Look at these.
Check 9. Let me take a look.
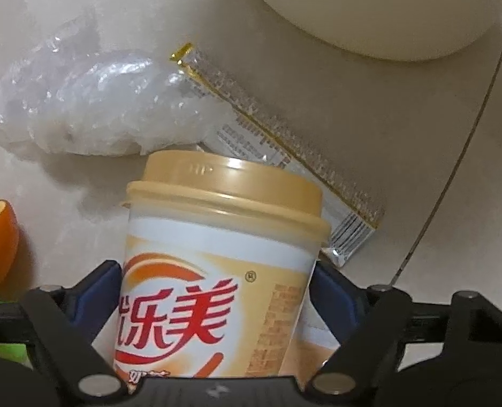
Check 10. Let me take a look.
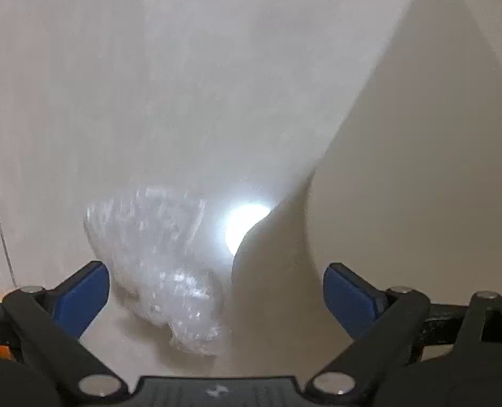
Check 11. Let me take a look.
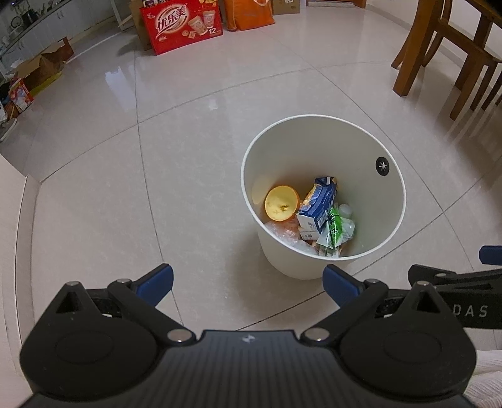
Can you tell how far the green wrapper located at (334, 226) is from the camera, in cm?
42.7 cm, roughly.
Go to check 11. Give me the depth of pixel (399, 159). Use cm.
Its depth is about 61.3 cm.
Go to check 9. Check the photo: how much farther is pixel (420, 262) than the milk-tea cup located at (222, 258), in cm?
Around 9.1 cm deeper.
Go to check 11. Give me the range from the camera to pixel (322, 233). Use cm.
43.4 cm, roughly.
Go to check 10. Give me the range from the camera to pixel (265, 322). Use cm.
32.3 cm.
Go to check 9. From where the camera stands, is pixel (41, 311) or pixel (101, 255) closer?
pixel (41, 311)
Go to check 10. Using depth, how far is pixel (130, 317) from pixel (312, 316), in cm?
It comes to 15.1 cm.
